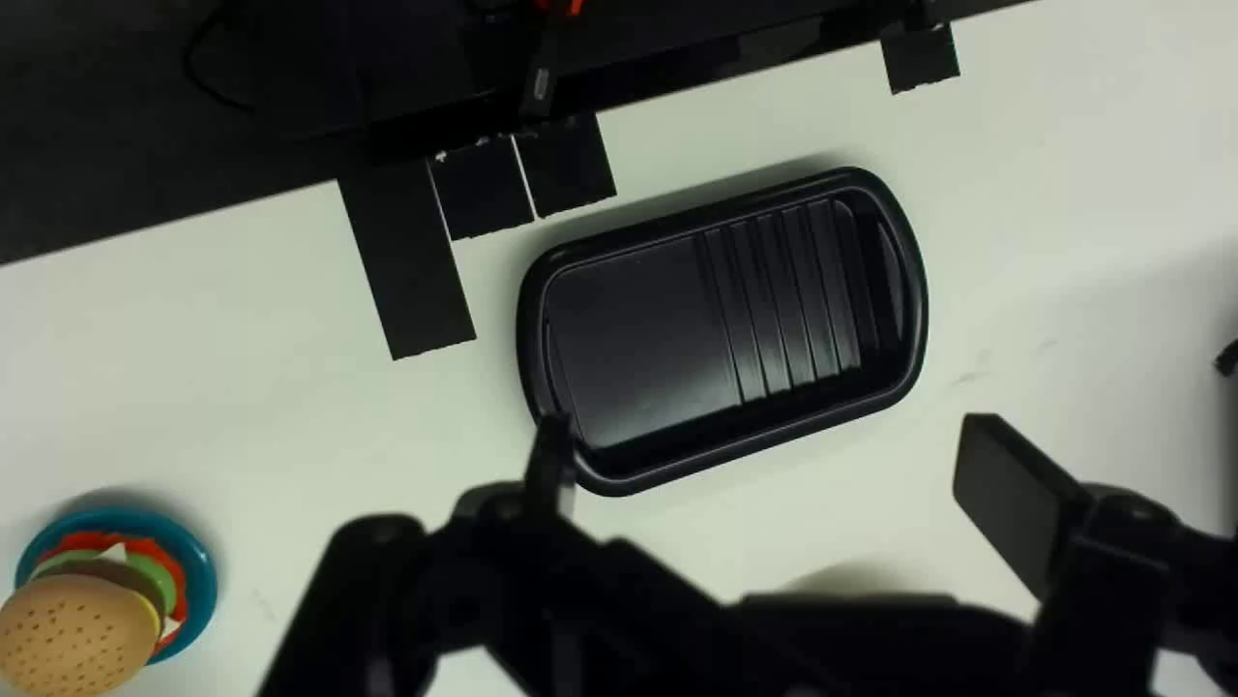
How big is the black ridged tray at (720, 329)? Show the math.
Actual span ≈ 26.6 cm
Edges: (524, 389), (925, 277)
Apparent span = √((925 − 524)² + (389 − 277)²) = 416 px
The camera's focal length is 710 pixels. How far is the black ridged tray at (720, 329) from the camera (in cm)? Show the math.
Distance from the camera = focal length × actual span / apparent span = 710 × 26.6 / 416 = 45.4 cm
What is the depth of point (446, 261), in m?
0.417
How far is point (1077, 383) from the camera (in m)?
0.516
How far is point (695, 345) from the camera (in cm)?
44.8
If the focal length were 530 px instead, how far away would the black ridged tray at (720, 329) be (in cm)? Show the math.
Distance from the camera = focal length × actual span / apparent span = 530 × 26.6 / 416 = 33.9 cm
